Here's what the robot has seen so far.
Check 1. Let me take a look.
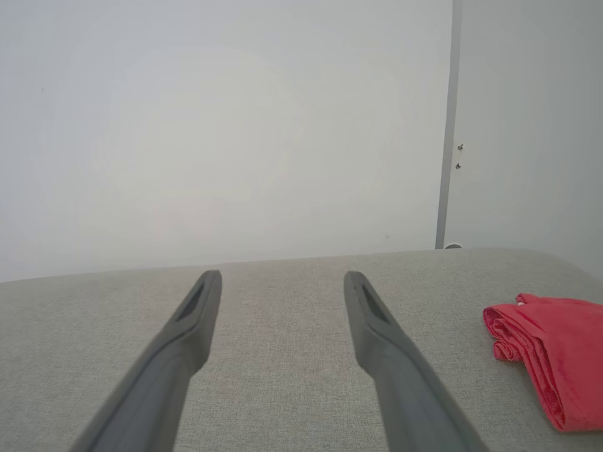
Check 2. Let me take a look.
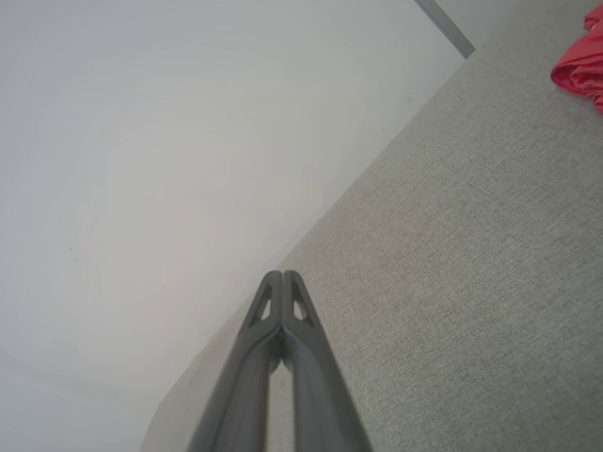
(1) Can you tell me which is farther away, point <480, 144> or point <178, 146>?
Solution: point <178, 146>
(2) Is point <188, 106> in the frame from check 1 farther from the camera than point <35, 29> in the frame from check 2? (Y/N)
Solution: Y
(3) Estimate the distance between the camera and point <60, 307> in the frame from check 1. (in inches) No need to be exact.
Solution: 17 inches
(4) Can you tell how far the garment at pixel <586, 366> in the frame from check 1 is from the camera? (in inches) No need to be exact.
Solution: 10 inches
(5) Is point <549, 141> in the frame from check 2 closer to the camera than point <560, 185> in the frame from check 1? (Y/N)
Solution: Y
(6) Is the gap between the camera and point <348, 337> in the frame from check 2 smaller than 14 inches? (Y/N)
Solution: Y
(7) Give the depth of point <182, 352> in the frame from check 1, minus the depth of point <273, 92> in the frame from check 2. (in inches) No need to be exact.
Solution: -18 inches
